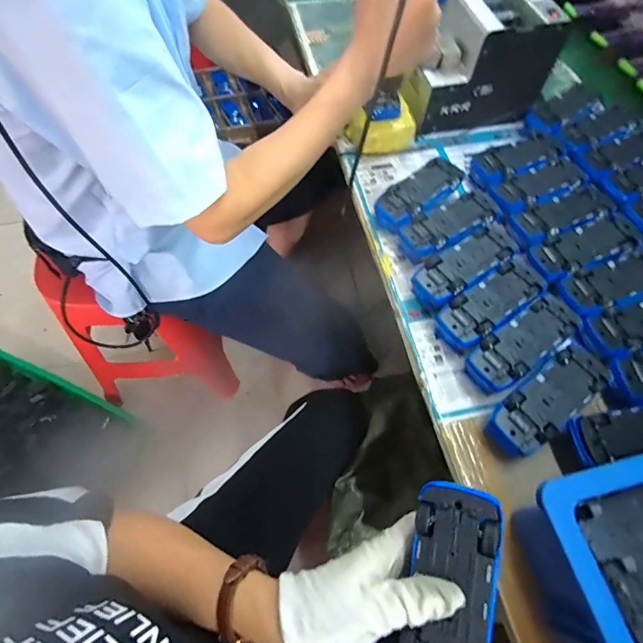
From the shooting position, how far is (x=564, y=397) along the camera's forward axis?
0.388 meters

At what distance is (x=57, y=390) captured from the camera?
111.2 cm

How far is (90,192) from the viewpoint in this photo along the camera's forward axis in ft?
1.675

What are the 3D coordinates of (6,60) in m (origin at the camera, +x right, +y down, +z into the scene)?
(-0.262, -0.218, 0.335)

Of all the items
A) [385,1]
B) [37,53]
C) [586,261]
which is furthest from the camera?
[586,261]

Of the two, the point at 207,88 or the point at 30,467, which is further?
the point at 207,88

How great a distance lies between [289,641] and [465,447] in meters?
0.238

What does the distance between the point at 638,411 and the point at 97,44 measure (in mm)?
575

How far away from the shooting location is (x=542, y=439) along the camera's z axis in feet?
1.227

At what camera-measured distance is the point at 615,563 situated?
29.7 cm

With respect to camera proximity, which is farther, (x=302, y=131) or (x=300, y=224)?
(x=300, y=224)

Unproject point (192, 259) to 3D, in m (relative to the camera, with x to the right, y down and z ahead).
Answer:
(-0.213, -0.103, 0.663)

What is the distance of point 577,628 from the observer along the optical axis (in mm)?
345

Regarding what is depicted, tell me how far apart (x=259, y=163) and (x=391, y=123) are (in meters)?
0.223

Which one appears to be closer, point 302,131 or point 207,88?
point 302,131

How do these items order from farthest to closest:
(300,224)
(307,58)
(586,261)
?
(300,224)
(307,58)
(586,261)

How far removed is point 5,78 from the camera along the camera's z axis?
0.348 metres

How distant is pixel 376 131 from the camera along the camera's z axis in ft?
1.879

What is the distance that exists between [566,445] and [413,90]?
54.3 centimetres

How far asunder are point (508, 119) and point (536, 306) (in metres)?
0.355

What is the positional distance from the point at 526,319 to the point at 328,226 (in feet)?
2.395

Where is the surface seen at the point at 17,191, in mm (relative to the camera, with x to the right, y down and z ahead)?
(-394, -168, 519)

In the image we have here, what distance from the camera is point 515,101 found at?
1.984ft
